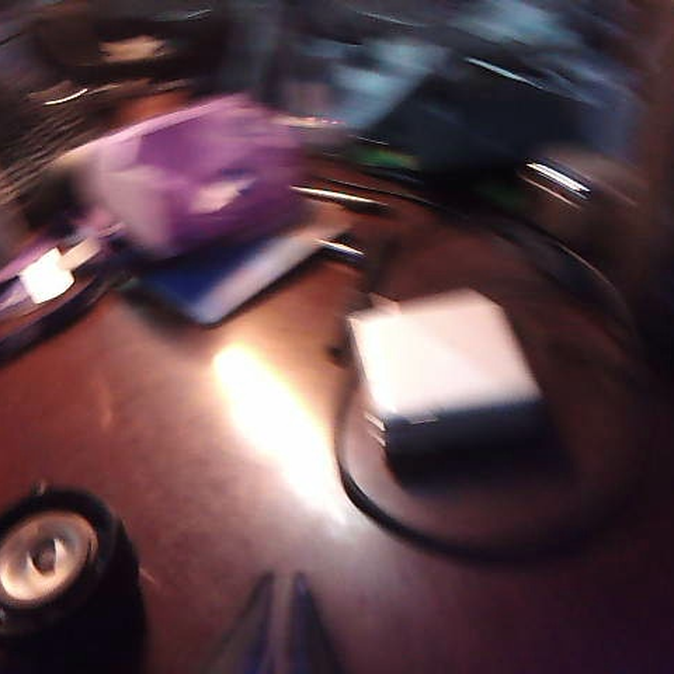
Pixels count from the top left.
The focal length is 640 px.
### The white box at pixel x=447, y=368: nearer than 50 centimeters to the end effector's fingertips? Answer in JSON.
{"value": true}

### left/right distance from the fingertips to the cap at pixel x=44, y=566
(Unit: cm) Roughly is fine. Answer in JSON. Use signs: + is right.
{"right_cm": -11}

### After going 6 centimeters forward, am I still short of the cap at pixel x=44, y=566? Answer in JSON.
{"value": true}

